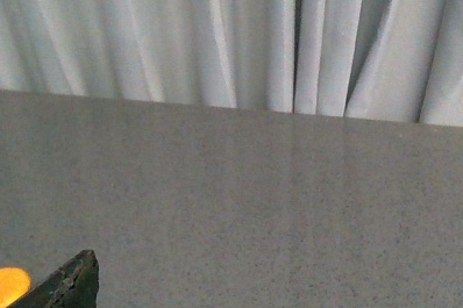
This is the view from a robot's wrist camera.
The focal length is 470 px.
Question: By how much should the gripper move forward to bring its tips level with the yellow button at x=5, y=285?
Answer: 15.4 centimeters ahead.

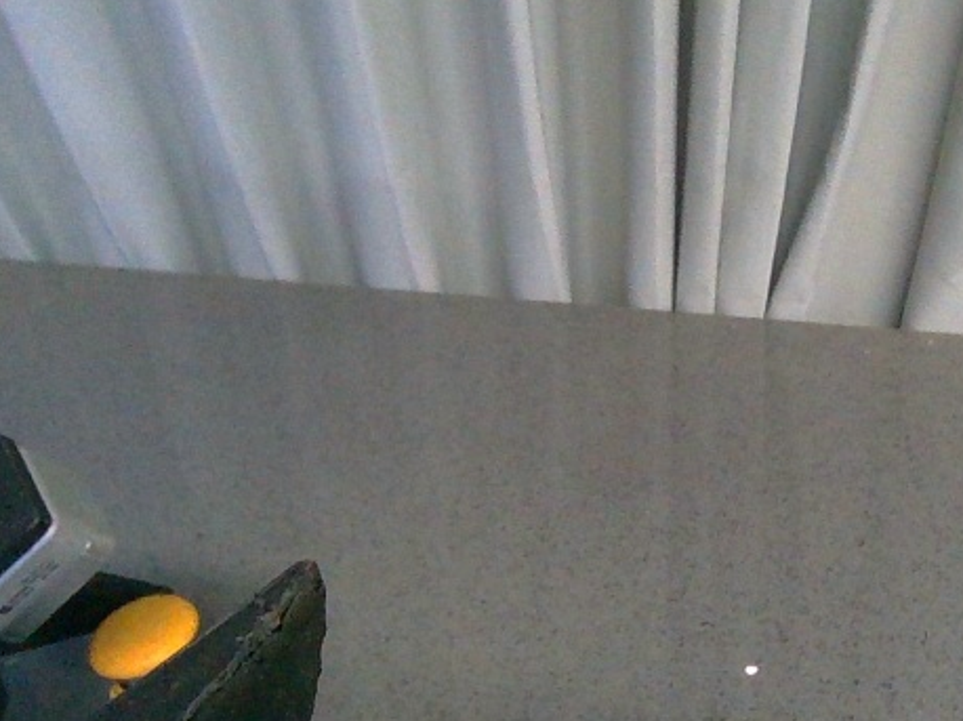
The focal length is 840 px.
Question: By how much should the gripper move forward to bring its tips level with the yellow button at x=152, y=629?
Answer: 15.0 centimeters ahead.

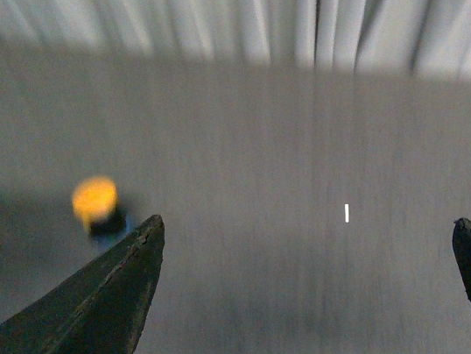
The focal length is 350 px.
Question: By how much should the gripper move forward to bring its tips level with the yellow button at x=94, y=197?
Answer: 17.4 centimeters ahead.

